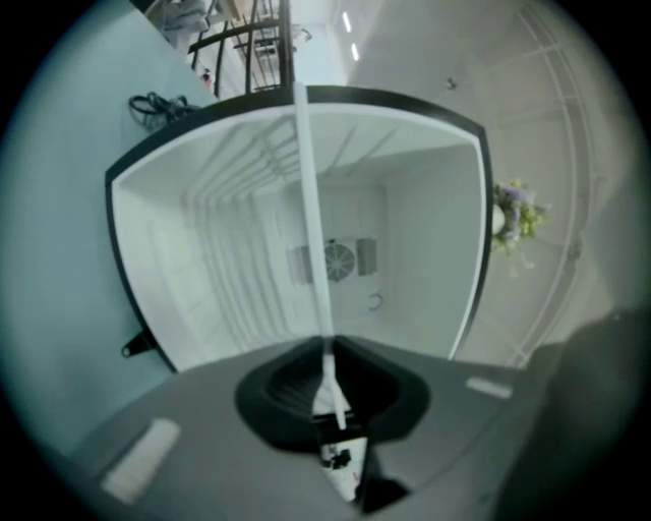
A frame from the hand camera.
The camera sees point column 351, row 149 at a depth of 5.9 inches.
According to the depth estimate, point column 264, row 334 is 13.2 inches from the camera.
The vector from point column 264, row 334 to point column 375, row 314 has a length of 11.0 inches.
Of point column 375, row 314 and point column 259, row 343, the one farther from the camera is point column 375, row 314.
